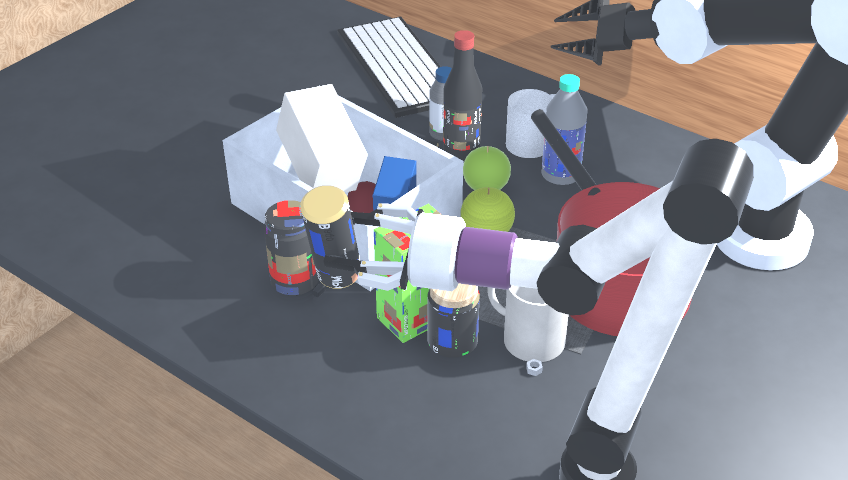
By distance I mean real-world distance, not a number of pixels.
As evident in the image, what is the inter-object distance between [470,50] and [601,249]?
64.1 cm

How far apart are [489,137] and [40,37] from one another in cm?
86.8

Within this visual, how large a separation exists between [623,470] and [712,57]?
829 mm

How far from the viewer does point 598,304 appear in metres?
1.547

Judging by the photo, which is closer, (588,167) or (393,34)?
(588,167)

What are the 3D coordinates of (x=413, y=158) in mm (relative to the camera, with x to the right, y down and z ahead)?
(-16, -123, 1739)

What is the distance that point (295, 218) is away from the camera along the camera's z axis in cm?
156.9

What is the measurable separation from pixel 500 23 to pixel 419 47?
162 millimetres

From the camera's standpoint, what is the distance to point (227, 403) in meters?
1.503

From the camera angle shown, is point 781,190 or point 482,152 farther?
point 482,152

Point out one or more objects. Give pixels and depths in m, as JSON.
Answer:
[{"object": "keyboard", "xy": [393, 63], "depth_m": 2.077}]

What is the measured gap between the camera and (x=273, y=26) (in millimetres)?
2209

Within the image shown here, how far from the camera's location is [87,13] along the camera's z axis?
220.4 cm

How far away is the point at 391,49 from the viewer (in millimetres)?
2113

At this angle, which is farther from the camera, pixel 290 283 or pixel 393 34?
pixel 393 34

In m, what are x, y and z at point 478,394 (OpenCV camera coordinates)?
(0.071, 0.200, 1.495)

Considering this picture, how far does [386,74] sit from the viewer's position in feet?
6.730

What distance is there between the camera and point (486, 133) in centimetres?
193.9
